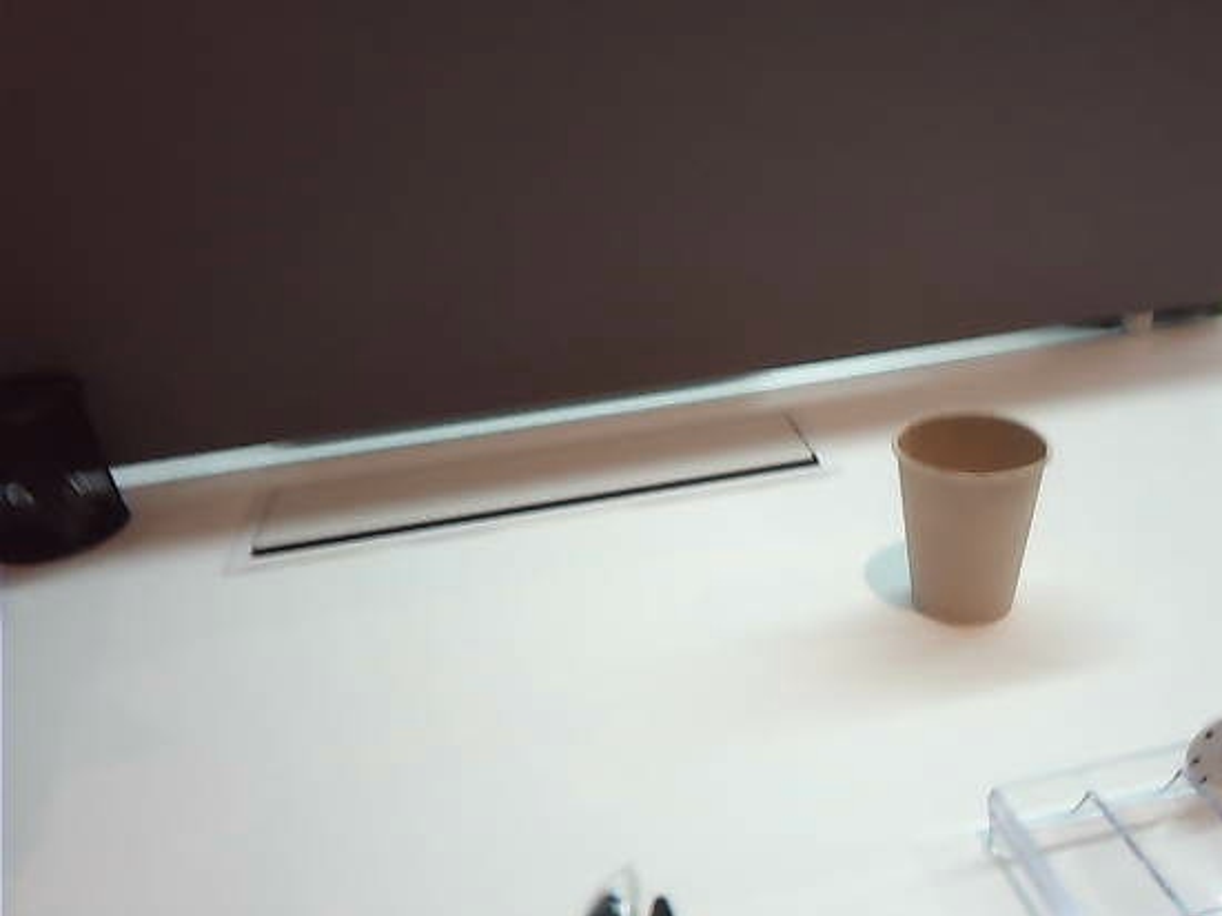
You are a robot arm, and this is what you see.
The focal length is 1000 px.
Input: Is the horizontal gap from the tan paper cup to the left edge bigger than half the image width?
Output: Yes.
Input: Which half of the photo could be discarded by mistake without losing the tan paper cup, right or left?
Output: Left.
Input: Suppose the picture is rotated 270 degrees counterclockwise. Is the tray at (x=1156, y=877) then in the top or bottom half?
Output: Bottom.
